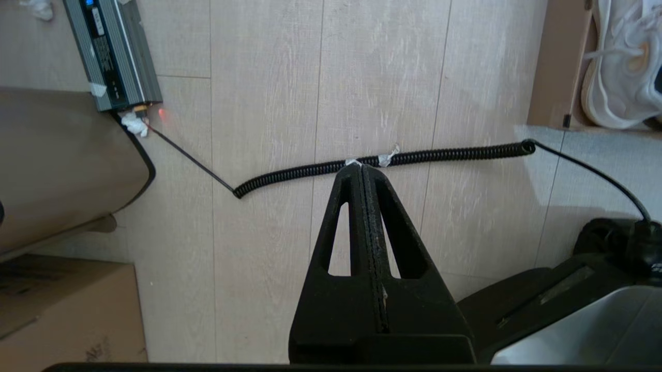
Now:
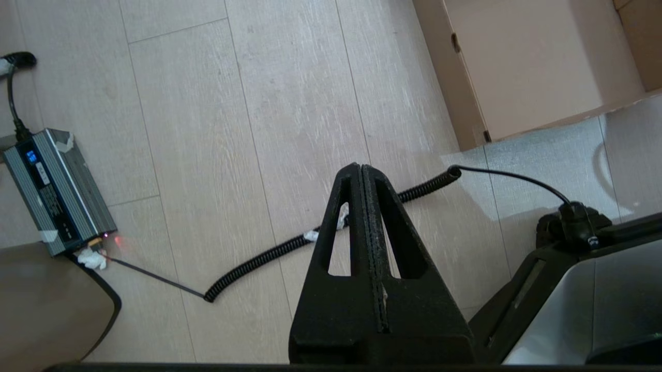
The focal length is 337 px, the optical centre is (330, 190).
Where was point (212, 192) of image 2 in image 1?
[264, 91]
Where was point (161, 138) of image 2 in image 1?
[224, 15]
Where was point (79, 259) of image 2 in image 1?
[123, 121]
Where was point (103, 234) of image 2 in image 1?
[149, 103]
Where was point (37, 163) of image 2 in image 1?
[93, 8]
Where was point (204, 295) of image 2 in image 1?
[233, 190]
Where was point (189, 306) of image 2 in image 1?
[217, 195]
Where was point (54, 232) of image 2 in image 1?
[102, 88]
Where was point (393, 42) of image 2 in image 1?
out of view
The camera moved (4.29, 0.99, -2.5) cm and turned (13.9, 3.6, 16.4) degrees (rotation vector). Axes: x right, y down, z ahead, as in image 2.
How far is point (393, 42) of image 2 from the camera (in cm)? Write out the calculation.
Match in image 1: out of view, so can't triangulate
Depth by eye ≈ 62.3 cm
